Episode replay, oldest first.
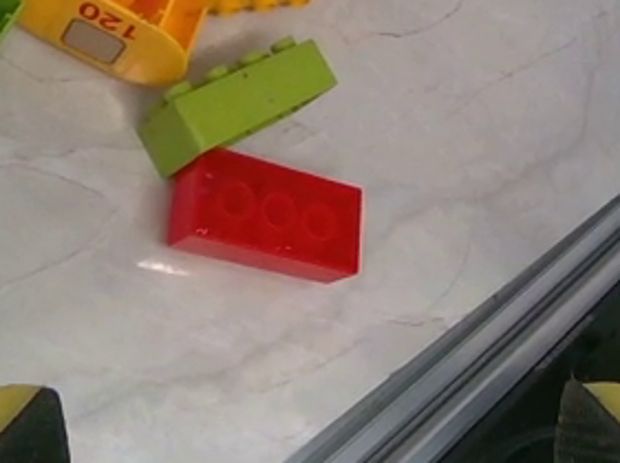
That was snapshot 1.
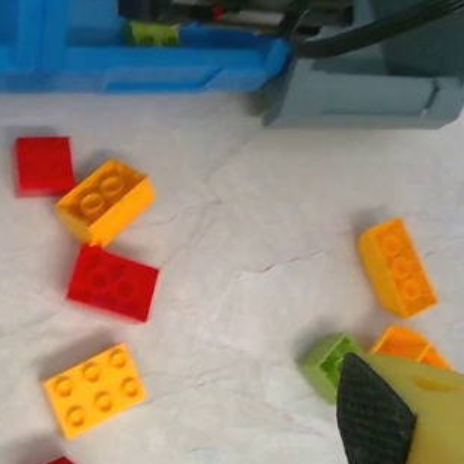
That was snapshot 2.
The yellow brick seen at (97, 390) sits 30.5 cm from the camera.
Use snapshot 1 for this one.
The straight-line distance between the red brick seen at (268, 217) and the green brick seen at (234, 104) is 3.9 cm.
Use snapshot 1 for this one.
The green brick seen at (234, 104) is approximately 2.4 cm in width.
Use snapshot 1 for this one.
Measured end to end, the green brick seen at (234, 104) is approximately 7.0 cm.
